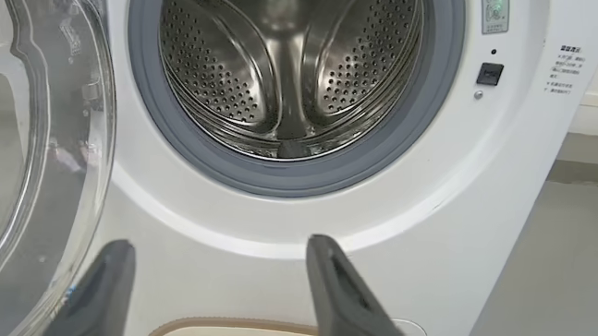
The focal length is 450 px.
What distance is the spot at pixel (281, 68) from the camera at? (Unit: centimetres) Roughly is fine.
Approximately 76 centimetres.
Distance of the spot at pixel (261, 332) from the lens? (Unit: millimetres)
548 millimetres, roughly.
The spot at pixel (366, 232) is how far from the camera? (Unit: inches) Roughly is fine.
Around 21 inches.
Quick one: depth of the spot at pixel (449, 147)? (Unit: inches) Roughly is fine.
The spot at pixel (449, 147) sits about 20 inches away.
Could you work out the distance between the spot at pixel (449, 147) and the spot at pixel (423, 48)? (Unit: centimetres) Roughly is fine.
~11 centimetres
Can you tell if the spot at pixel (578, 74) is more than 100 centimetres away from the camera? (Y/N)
N
